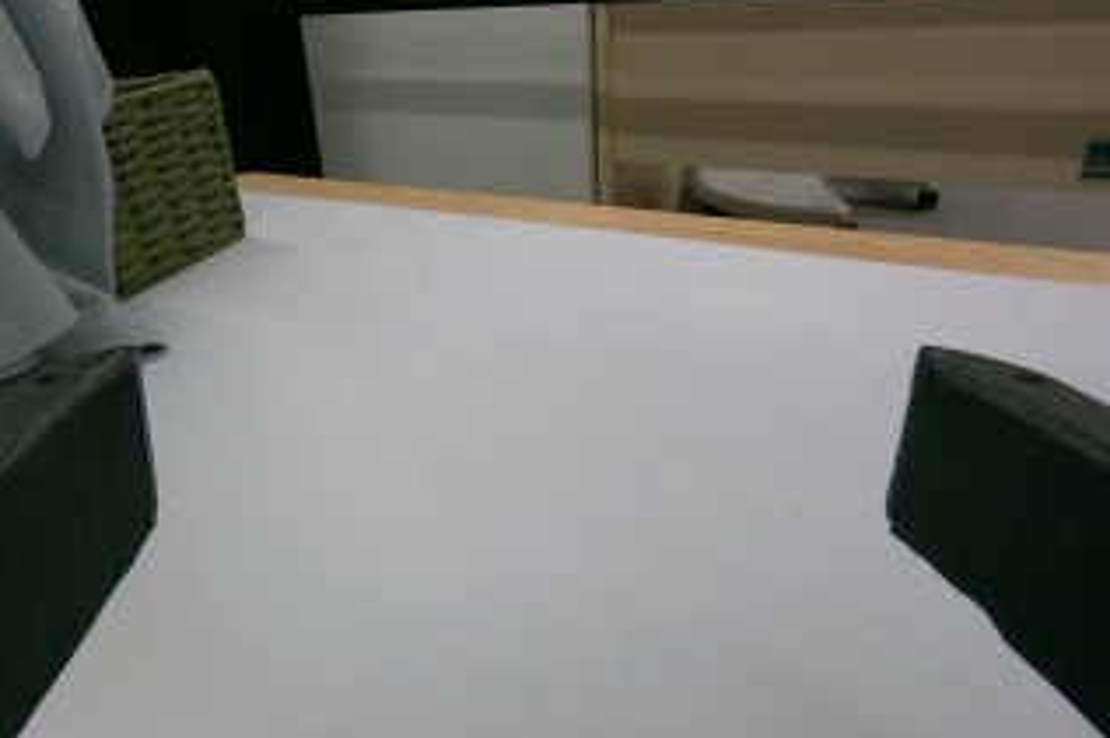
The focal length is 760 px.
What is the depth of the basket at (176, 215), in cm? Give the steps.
Real size ~ 12.4 cm
Opposite edges: (168, 76), (181, 268)
Size in the image = sqrt((181 - 168)**2 + (268 - 76)**2) = 192 px
Distance = focal length * real size / size in the image = 760 * 12.4 / 192 = 49.1 cm
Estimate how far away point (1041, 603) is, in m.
0.069
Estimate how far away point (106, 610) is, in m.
0.251
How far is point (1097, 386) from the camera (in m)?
0.303
